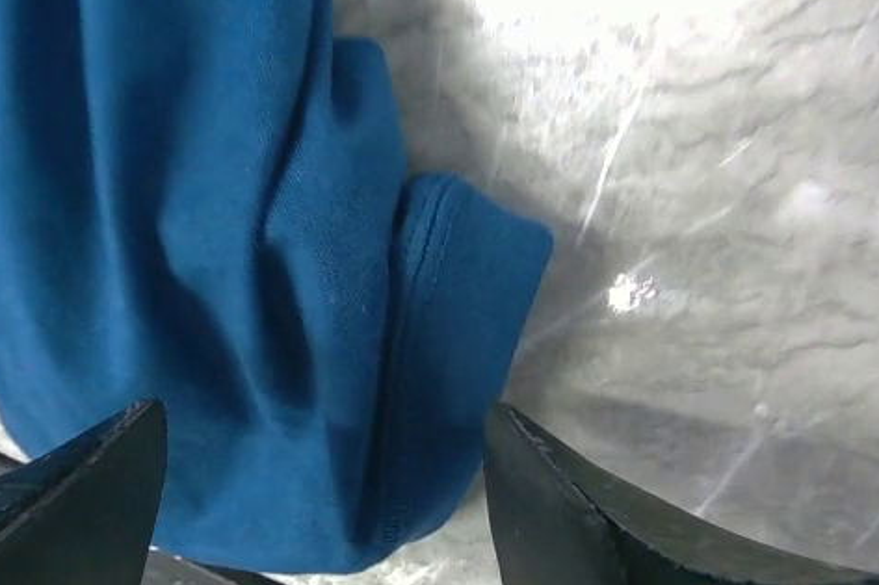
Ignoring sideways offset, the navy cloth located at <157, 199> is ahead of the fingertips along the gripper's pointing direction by 1.2 inches.
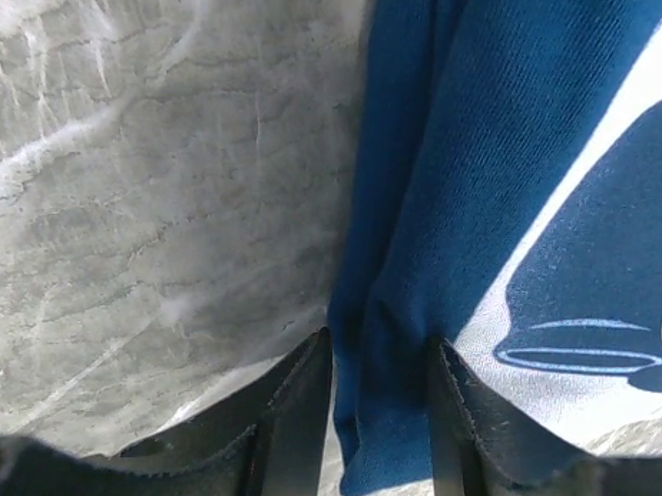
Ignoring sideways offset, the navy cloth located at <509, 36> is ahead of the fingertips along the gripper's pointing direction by 1.0 inches.
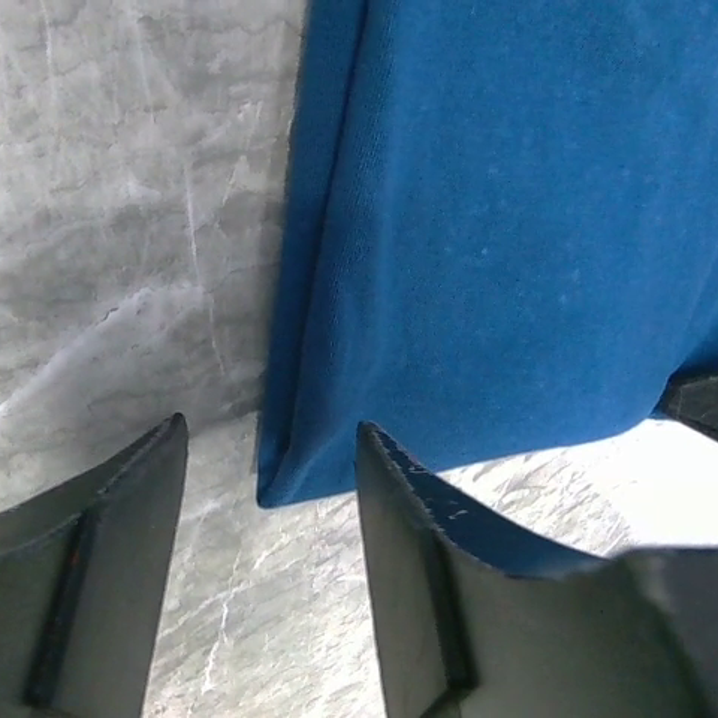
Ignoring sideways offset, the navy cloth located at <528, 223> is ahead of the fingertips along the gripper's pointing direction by 2.4 inches.
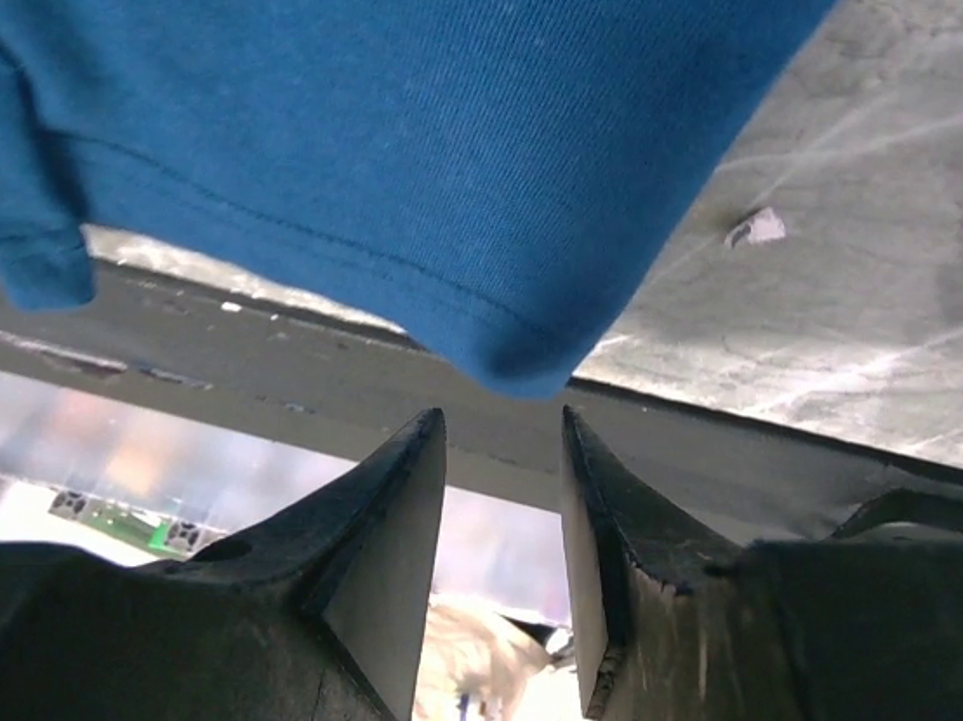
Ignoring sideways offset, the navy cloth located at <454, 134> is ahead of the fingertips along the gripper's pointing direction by 0.5 inches.
